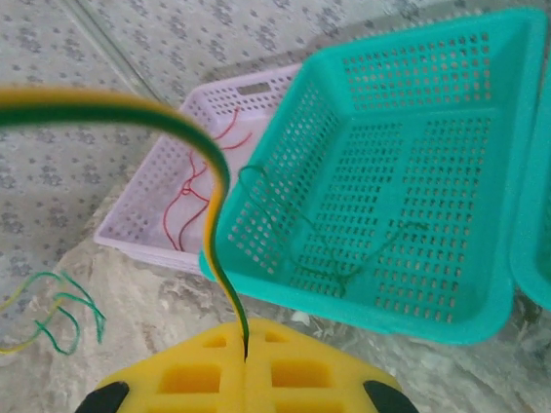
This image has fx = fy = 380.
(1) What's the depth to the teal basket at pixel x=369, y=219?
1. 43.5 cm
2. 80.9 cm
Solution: 1.
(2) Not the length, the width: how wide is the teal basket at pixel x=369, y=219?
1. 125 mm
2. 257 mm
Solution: 2.
